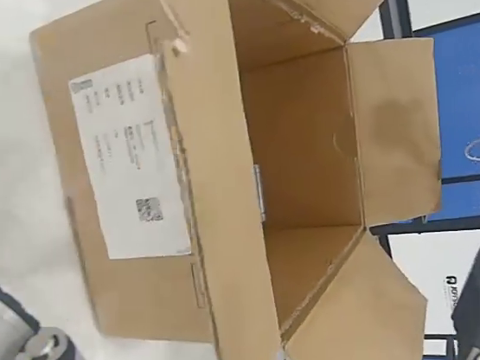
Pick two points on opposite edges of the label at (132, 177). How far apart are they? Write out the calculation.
Physical size ≈ 12.5 cm
Edge pixels: (111, 67), (147, 256)
Size in pixels = sqrt((147 - 111)^2 + (256 - 67)^2) = 192 px
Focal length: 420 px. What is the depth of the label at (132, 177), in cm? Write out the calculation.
Distance from the camera = focal length * physical size / size in pixels = 420 * 12.5 / 192 = 27.3 cm
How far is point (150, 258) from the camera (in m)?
0.281
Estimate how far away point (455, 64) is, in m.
2.760
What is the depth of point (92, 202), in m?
0.292
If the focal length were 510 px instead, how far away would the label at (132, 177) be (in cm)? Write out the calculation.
Distance from the camera = focal length * physical size / size in pixels = 510 * 12.5 / 192 = 33.2 cm
